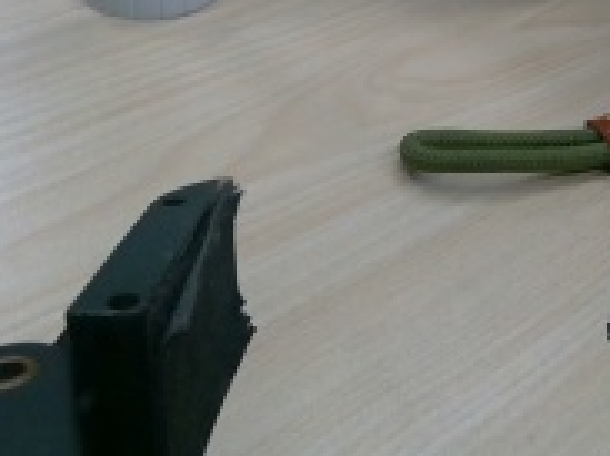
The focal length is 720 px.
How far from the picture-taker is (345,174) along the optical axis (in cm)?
22.7

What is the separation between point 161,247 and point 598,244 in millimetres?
161

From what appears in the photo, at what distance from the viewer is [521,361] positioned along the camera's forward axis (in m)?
0.178

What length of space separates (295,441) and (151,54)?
6.60 inches

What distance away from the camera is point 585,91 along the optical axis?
0.264 m

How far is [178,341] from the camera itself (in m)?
0.076

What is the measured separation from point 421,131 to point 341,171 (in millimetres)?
29

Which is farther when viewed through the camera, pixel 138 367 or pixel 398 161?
pixel 398 161

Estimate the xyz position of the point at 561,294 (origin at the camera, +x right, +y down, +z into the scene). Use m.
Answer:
(0.070, 0.018, 0.194)

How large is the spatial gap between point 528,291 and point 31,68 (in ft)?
0.623

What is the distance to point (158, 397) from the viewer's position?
7.2cm

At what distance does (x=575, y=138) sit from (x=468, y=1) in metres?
0.113

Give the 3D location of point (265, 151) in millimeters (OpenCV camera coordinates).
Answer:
(-12, -25, 234)

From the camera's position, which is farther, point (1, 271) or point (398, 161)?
point (398, 161)

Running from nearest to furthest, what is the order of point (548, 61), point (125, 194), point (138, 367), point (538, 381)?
point (138, 367) < point (538, 381) < point (125, 194) < point (548, 61)

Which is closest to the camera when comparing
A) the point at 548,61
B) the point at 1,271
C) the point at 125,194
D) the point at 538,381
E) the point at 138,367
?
the point at 138,367

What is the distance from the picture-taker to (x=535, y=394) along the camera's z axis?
17.1cm

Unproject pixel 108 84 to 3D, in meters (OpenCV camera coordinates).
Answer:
(-0.069, -0.051, 0.259)

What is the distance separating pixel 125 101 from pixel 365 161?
0.087 m

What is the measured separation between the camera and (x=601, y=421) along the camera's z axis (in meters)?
0.166

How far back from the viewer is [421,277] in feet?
0.646

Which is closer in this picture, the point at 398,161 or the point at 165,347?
the point at 165,347

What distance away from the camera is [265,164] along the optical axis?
0.230 metres
